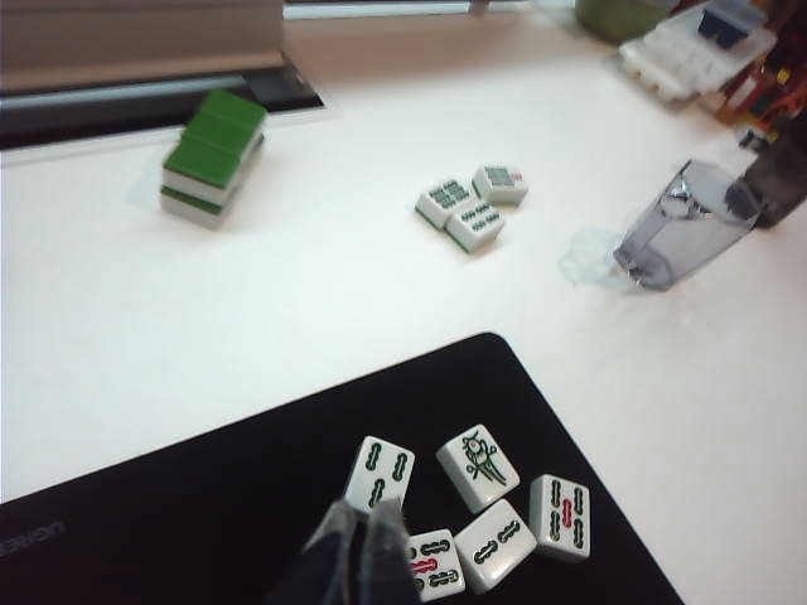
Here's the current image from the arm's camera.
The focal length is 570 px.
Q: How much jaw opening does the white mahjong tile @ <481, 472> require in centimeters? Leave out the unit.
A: 3.8
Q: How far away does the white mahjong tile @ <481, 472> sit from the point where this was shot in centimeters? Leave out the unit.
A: 35.3
